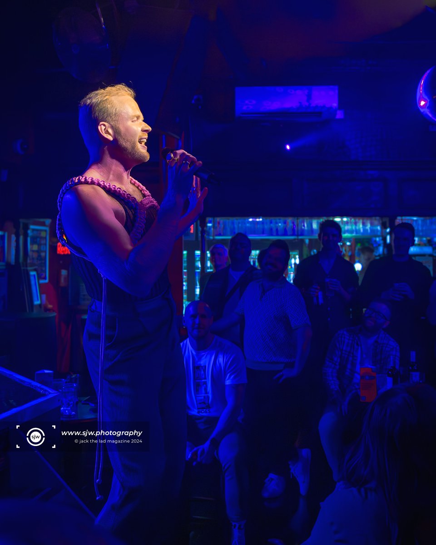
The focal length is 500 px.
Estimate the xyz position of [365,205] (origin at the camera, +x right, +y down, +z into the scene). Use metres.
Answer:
(1.50, -0.67, 5.10)

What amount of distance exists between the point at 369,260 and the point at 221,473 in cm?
382

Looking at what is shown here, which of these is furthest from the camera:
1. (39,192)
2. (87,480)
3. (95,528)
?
(39,192)

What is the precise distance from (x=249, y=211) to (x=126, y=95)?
3989 mm

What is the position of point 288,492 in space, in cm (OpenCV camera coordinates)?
(36, 111, 254)

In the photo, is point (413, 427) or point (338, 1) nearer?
point (413, 427)

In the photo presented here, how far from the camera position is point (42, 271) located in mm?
6203

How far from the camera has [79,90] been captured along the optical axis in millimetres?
4875

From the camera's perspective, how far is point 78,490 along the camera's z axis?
2098 mm

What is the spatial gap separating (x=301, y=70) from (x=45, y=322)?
3.50 meters

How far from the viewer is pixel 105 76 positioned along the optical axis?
11.2 ft

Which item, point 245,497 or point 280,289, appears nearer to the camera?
point 245,497

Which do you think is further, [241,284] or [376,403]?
[241,284]

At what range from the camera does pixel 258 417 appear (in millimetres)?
2969

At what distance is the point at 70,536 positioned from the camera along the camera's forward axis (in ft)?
1.48

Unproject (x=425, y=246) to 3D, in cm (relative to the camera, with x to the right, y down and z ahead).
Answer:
(230, -28, 557)

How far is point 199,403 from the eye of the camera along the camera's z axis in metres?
2.64

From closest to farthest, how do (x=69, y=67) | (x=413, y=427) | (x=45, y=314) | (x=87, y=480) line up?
(x=413, y=427) → (x=87, y=480) → (x=69, y=67) → (x=45, y=314)

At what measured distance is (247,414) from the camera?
10.1 ft

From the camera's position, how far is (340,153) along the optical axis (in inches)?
202

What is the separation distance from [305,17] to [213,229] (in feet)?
8.14

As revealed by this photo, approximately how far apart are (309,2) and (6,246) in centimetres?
385

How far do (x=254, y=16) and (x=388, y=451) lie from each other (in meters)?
3.67
